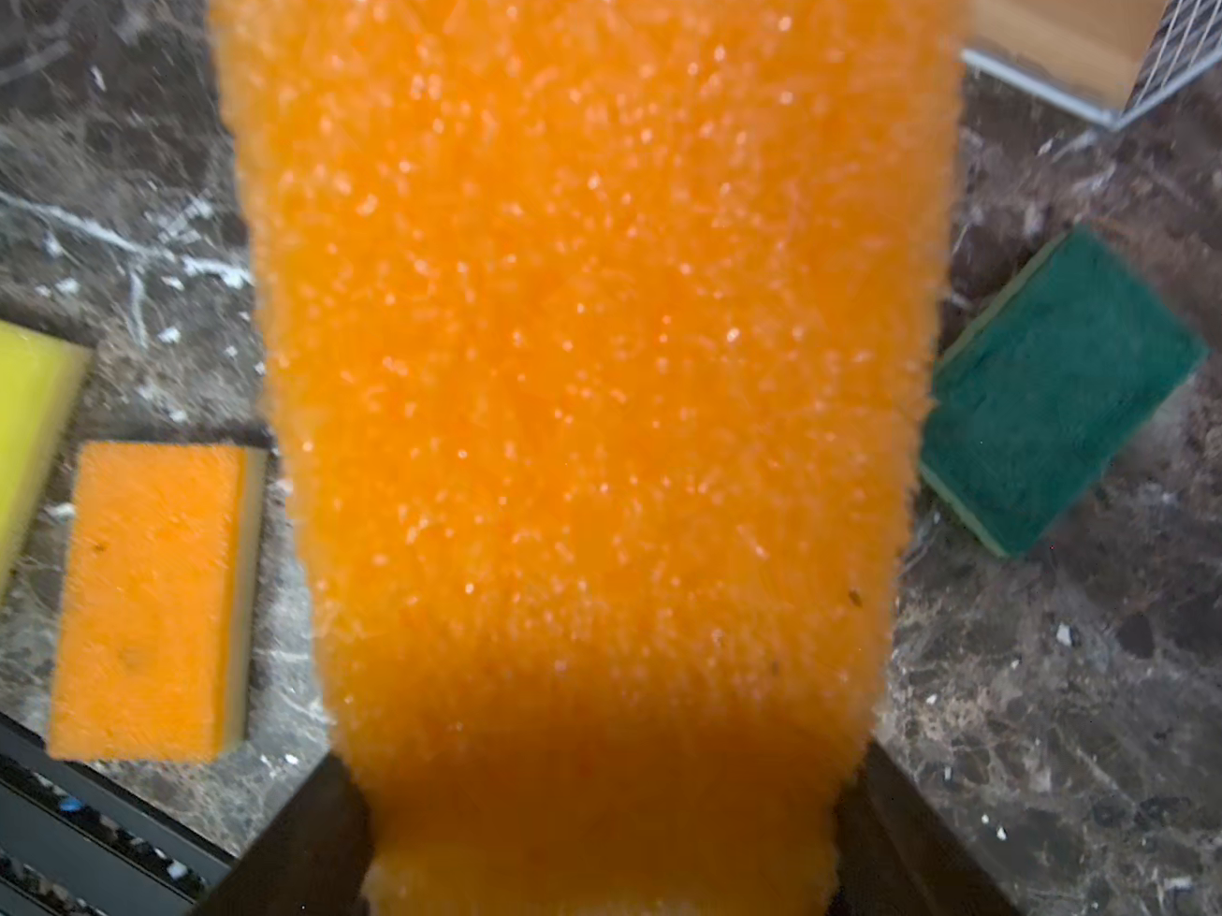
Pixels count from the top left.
Prompt: Which is closest to the camera between the shelved green sponge located at (1066, 364) and the skewed orange sponge located at (591, 107)?
Response: skewed orange sponge

Prompt: Okay, and how long is the shelved green sponge located at (1066, 364)? Answer in inches.
Response: 5

Prompt: What's the distance between the shelved green sponge located at (1066, 364) and the skewed orange sponge located at (591, 107)? Answer in inches.
Response: 11

